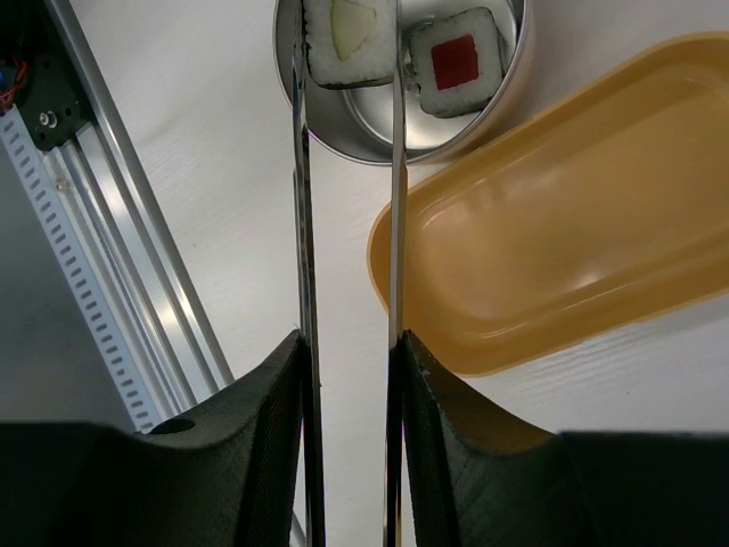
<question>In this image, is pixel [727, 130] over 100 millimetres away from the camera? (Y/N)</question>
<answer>Y.</answer>
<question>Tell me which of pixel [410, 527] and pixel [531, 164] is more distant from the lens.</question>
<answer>Pixel [410, 527].</answer>
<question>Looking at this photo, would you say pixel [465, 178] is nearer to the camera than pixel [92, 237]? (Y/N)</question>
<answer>Y.</answer>
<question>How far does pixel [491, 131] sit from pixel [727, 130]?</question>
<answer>Roughly 103 millimetres.</answer>
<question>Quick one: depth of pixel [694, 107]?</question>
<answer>Roughly 199 millimetres.</answer>
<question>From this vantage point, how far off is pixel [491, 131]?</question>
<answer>Roughly 236 millimetres.</answer>
